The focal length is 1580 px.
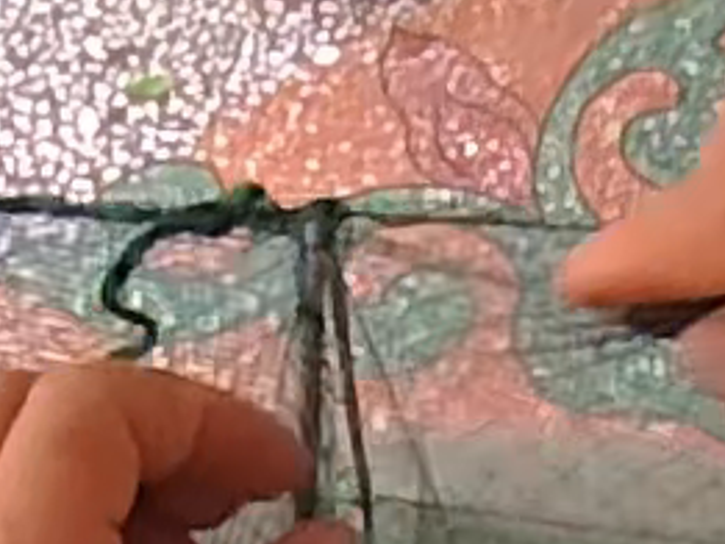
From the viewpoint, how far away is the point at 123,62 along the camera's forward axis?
4.676ft

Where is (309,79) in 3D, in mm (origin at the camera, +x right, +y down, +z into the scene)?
(-47, -172, 1410)

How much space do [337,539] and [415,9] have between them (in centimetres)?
119.6

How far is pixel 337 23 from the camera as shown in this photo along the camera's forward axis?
1.43 metres

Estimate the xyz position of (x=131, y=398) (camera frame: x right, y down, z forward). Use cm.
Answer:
(-3.6, 2.0, 25.1)

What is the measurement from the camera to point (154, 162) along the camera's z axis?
138.4 centimetres

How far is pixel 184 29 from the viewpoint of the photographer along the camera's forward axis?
1433 mm

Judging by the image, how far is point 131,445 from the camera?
24.9 cm

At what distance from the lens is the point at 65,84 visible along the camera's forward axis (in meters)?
1.42

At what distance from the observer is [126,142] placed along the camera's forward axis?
1.39 m

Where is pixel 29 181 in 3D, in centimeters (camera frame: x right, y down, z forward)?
(-28.9, -7.9, 138.6)

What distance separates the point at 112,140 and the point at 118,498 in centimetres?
117.3

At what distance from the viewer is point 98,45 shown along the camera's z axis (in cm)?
143.1

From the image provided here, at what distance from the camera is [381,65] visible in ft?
4.65
